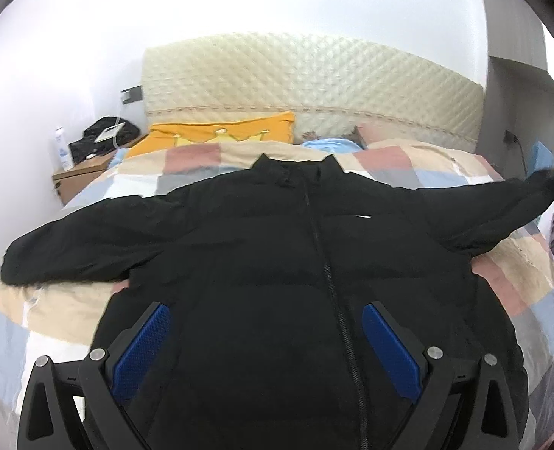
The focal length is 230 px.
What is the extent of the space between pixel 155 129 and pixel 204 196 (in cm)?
66.4

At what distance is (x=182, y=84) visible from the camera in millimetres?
839

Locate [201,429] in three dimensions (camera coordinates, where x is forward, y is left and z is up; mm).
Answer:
(130, 61, -170)

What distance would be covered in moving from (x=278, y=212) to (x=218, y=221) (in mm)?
107

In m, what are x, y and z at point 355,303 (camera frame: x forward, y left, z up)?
(0.259, -0.095, -0.094)

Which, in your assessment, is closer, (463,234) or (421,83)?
(463,234)

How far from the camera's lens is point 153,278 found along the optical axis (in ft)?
0.930

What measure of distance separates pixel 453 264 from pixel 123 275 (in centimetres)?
54.4

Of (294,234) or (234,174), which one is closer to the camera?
(294,234)

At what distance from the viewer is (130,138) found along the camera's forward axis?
0.973 meters

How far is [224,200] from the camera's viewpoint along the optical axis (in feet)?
1.433

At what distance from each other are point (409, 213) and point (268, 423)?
0.436 metres

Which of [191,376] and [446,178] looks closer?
[191,376]

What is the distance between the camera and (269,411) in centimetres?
15.3

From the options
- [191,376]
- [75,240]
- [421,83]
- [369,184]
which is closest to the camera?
[191,376]

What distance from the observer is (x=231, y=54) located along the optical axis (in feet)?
2.560

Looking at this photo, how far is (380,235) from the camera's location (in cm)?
36.2

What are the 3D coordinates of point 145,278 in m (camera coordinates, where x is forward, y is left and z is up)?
(0.283, 0.185, -0.074)

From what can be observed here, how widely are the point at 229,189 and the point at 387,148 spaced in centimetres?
60.5

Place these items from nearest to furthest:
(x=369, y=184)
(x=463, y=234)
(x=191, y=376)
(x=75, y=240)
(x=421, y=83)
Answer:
(x=191, y=376) → (x=75, y=240) → (x=463, y=234) → (x=369, y=184) → (x=421, y=83)

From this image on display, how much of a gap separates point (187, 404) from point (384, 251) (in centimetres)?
32.4

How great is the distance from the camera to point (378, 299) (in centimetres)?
25.7

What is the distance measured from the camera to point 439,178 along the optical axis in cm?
64.7
